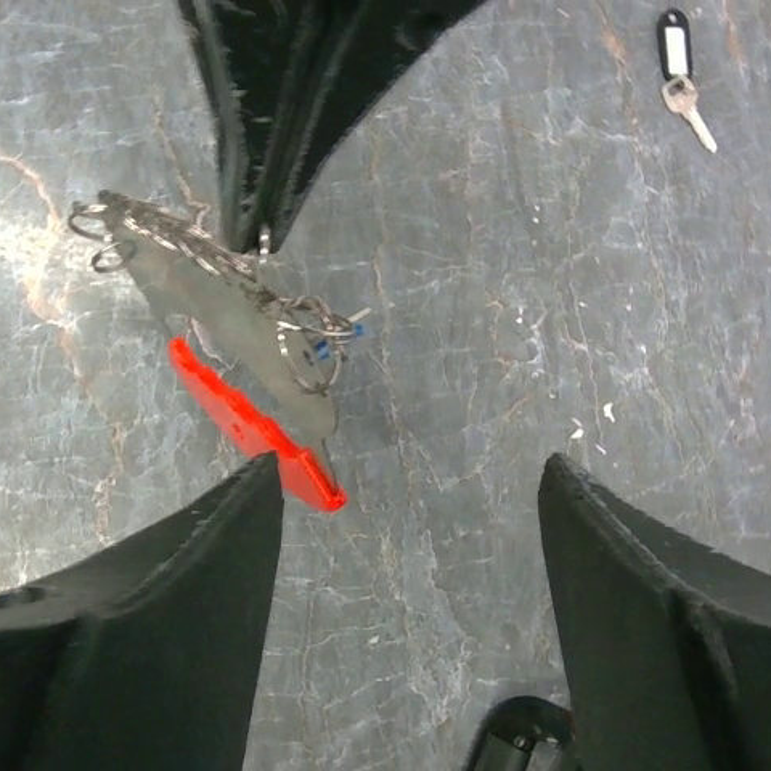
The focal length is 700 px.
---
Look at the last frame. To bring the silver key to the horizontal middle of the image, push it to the left.
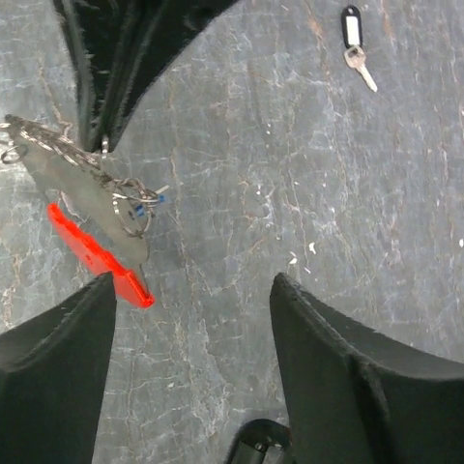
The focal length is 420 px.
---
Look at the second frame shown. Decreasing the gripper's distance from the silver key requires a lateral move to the right.
